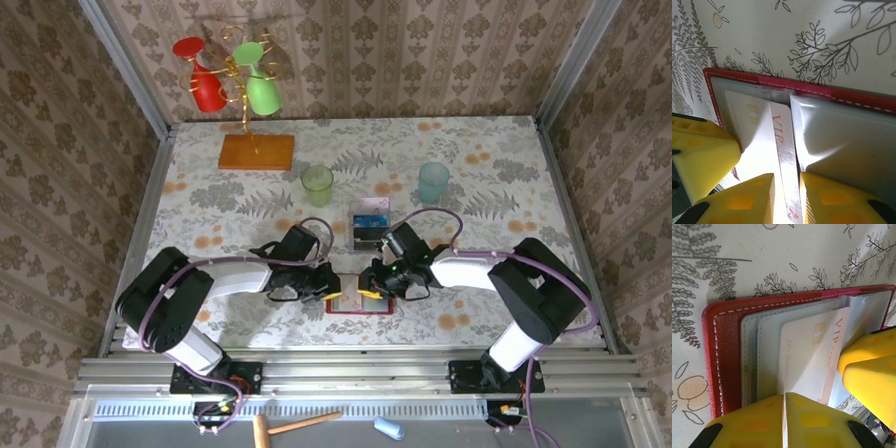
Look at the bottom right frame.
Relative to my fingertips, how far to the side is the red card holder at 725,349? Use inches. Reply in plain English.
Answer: Seen from the wrist camera, the red card holder at 725,349 is offset from the fingertips by 0.9 inches to the left.
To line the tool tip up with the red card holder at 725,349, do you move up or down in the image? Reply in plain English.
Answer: Aiming the end effector at the red card holder at 725,349 requires, in the camera image, a move up.
